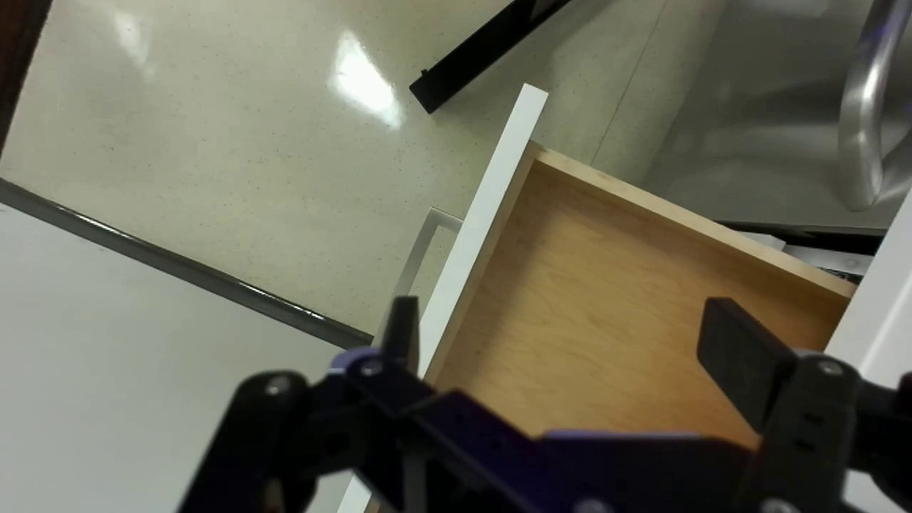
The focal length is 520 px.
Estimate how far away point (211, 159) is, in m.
1.29
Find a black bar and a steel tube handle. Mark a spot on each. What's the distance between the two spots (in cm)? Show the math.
Black bar: pixel (469, 64), depth ~ 110.5 cm
Steel tube handle: pixel (865, 122), depth ~ 41.7 cm
Gap across the image ~ 42.8 cm
Depth gap = 110.5 - 41.7 = 68.8 cm
Distance = sqrt(gap across the image**2 + depth gap**2) = sqrt(42.8**2 + 68.8**2) = 81.0 cm
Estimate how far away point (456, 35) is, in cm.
118.8
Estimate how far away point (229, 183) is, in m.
1.29
